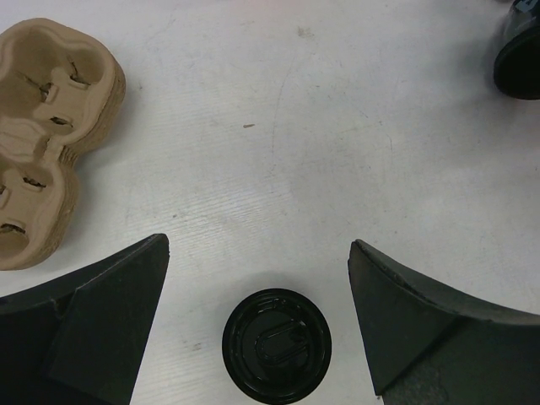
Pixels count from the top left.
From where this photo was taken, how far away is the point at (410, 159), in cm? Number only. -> 36.3
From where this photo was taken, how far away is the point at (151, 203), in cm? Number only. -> 33.6
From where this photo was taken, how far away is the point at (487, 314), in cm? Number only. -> 6.8
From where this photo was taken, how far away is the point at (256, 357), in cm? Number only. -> 28.0
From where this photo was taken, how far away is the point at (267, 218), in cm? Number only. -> 34.2
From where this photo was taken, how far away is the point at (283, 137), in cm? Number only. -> 35.7
